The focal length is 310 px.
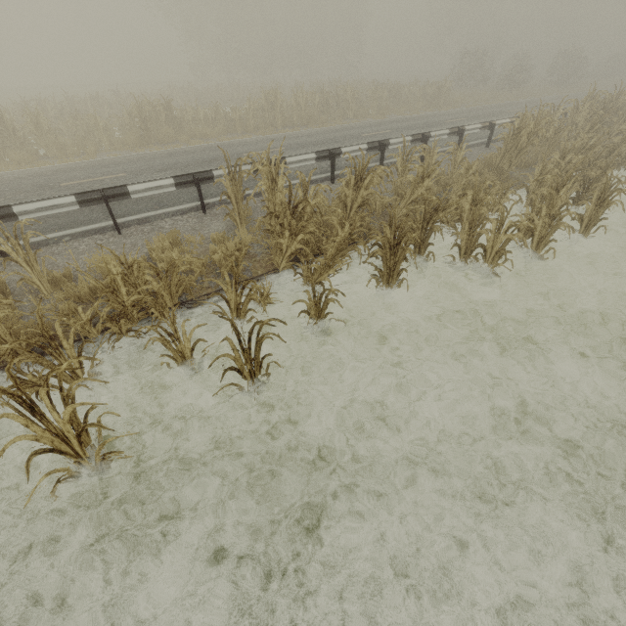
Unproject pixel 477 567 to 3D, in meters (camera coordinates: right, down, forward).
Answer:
(1.58, 2.44, 3.00)

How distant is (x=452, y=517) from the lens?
131 inches

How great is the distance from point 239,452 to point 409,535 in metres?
2.12

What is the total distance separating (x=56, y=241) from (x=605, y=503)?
10.0m

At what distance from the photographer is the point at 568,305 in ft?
20.0

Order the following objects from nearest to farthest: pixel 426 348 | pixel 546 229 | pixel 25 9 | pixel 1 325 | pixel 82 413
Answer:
pixel 1 325 < pixel 82 413 < pixel 426 348 < pixel 546 229 < pixel 25 9

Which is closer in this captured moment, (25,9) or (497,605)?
(497,605)

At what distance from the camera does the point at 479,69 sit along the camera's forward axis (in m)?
31.0

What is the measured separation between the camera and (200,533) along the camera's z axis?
3262 millimetres

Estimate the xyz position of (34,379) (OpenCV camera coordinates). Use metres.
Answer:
(-3.31, 0.79, 3.72)

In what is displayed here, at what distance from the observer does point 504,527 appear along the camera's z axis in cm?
325

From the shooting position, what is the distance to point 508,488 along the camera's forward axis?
11.6ft

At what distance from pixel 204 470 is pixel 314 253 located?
14.6 feet

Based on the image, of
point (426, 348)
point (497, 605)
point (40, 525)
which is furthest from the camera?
point (426, 348)

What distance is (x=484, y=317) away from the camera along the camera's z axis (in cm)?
587

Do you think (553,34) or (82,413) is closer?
(82,413)

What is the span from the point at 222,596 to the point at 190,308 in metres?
3.93

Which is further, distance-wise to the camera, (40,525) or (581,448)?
(581,448)

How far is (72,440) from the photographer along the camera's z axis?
3117mm

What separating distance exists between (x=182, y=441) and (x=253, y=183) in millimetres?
7600

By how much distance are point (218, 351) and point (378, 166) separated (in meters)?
4.59

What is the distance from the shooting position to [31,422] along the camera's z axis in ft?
9.21
